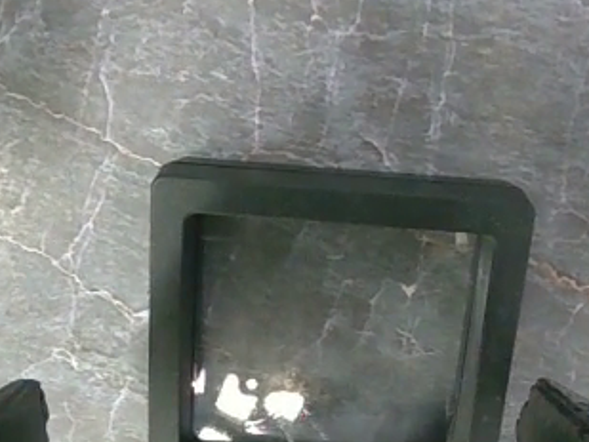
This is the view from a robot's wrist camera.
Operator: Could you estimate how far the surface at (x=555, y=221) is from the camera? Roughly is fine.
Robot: ~17 centimeters.
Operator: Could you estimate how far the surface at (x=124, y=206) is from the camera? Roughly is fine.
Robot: ~17 centimeters.
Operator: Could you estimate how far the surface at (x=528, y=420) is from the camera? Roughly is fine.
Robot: ~14 centimeters.
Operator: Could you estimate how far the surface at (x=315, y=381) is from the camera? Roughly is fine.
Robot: ~18 centimeters.
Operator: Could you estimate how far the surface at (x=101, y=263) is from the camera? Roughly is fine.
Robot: ~18 centimeters.
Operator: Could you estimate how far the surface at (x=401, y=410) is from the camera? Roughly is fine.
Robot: ~18 centimeters.
